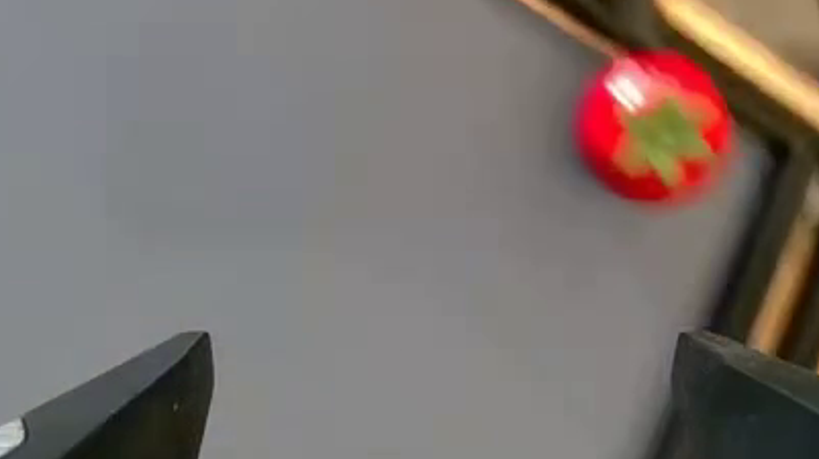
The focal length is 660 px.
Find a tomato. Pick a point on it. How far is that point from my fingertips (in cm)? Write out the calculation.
Where the fingertips would meet: pixel (465, 372), depth: about 10.9 cm
Tomato: pixel (654, 129), depth: about 30.8 cm
Forward = object depth - fingertip depth = 30.8 - 10.9 = 19.9 cm
Right of the fingertips: about 10.8 cm
Down from the fingertips: about -8.0 cm
Distance = sqrt(forward^2 + right^2 + down^2) = sqrt(19.9^2 + 10.8^2 + (-8.0)^2) = 24.0 cm
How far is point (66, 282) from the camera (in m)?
0.290
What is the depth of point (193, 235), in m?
0.305
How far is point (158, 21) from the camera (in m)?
0.294
